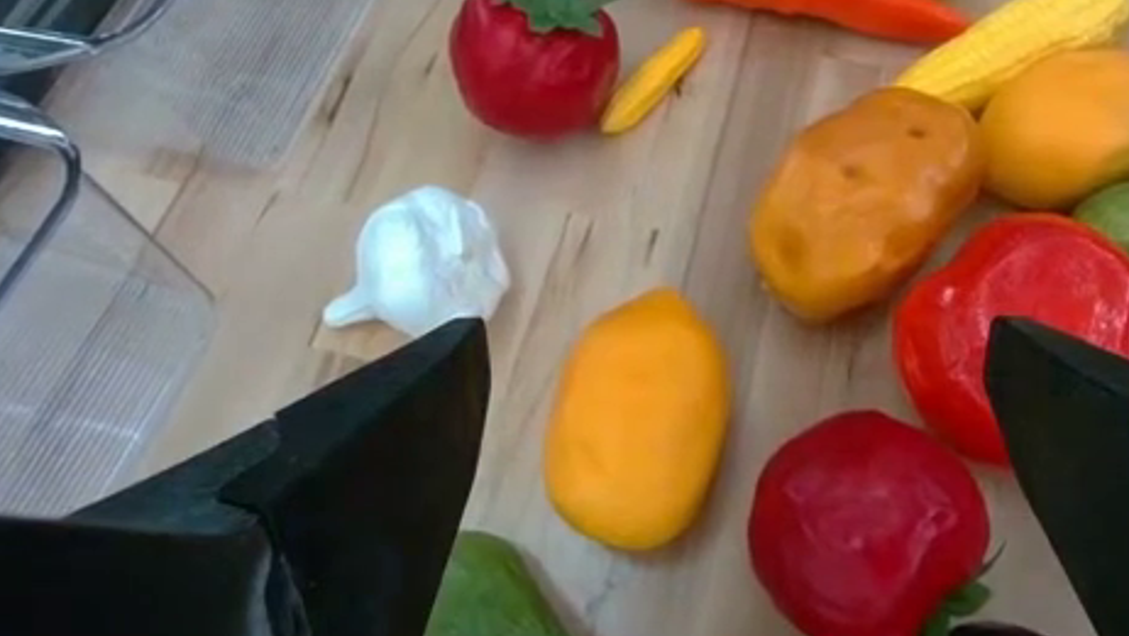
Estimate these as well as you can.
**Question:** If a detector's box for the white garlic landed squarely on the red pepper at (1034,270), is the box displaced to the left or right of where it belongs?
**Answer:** right

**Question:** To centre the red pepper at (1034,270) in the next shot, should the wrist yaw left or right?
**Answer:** right

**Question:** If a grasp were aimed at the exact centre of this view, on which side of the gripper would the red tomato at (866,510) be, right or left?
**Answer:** right

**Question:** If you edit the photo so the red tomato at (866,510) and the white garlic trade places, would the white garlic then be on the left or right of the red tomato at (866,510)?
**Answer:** right

